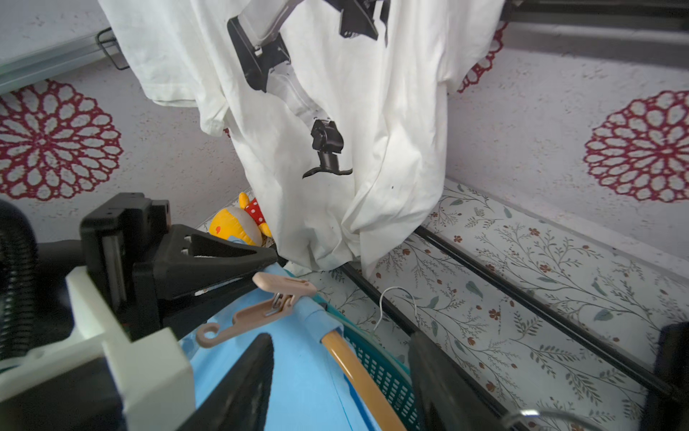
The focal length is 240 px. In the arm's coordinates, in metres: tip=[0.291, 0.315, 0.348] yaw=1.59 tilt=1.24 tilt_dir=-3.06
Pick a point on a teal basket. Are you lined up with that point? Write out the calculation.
Teal basket: at (388, 373)
Going straight down, the gripper lands at: (358, 379)
Error right in the image ~ 0.017 m
Error up in the image ~ 0.043 m
Image right, in the arm's axes = (cos(yaw), sin(yaw)) = (cos(1.59), sin(1.59)) = (-0.019, 1.000)
Image up, in the arm's axes = (-sin(yaw), cos(yaw)) = (-1.000, -0.019)
Move = error right * image right + error up * image up = 0.017 * (-0.019, 1.000) + 0.043 * (-1.000, -0.019) = (-0.043, 0.016) m
Goal = tip + move = (0.291, 0.315) + (-0.043, 0.016) = (0.248, 0.331) m
Length of the move = sqrt((-0.043)**2 + 0.016**2) = 0.046 m
Lined up (within 0.02 m)? 0.046 >= 0.02, so no
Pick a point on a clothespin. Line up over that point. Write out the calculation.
Clothespin: at (288, 288)
Going straight down, the gripper lands at: (358, 379)
Error right in the image ~ -0.042 m
Error up in the image ~ 0.045 m
Image right, in the arm's axes = (cos(yaw), sin(yaw)) = (cos(1.59), sin(1.59)) = (-0.019, 1.000)
Image up, in the arm's axes = (-sin(yaw), cos(yaw)) = (-1.000, -0.019)
Move = error right * image right + error up * image up = -0.042 * (-0.019, 1.000) + 0.045 * (-1.000, -0.019) = (-0.044, -0.043) m
Goal = tip + move = (0.291, 0.315) + (-0.044, -0.043) = (0.247, 0.272) m
Length of the move = sqrt((-0.044)**2 + (-0.043)**2) = 0.062 m
Lined up before the move (within 0.02 m)? 0.062 >= 0.02, so no
